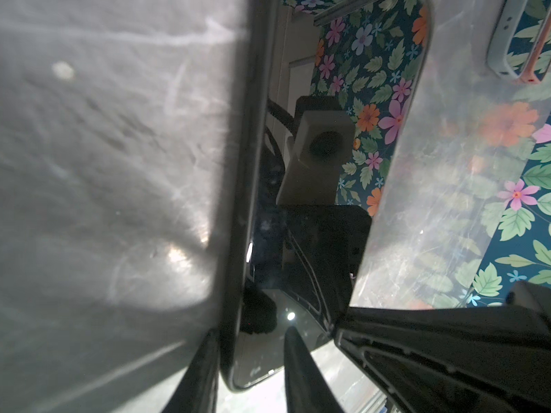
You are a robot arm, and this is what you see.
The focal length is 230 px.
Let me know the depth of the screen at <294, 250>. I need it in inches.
3.9 in
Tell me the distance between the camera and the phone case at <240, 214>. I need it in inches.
3.2 in
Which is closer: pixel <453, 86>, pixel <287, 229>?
pixel <287, 229>
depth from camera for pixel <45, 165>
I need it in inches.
1.7 in
